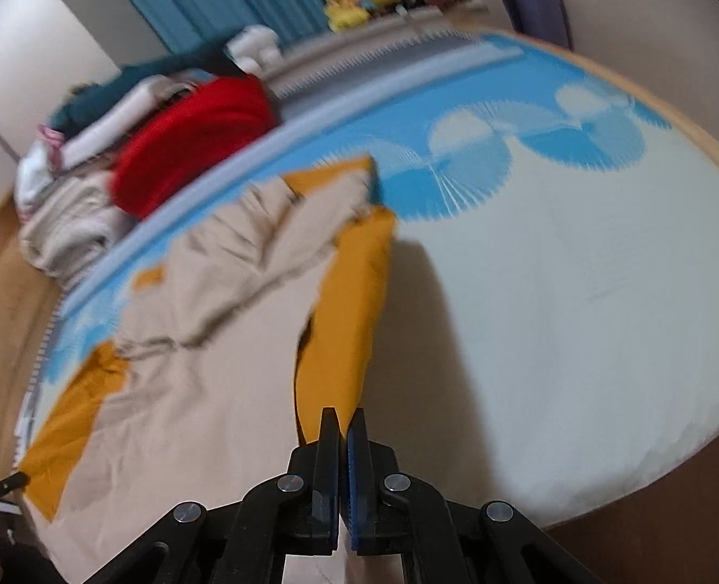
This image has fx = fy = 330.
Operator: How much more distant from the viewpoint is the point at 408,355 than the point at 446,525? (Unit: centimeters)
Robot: 28.6
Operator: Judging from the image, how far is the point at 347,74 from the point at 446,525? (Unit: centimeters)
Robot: 132.4
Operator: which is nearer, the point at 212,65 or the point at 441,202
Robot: point at 441,202
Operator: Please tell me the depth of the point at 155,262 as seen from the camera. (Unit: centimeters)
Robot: 75.8
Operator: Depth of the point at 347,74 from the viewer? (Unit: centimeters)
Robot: 105.6
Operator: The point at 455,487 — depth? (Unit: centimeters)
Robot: 24.5
